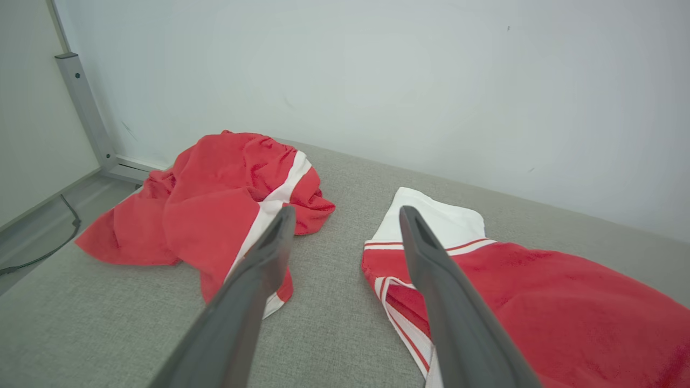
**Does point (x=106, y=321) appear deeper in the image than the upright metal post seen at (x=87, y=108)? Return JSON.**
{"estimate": false}

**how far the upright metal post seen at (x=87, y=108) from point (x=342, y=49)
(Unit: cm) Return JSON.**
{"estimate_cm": 60.7}

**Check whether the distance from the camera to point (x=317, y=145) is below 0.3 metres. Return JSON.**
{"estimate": false}

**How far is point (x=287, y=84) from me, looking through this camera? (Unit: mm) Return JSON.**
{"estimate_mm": 542}

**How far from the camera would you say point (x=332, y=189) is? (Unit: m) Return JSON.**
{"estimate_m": 0.340}

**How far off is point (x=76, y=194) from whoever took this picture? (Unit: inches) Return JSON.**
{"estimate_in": 25.7}

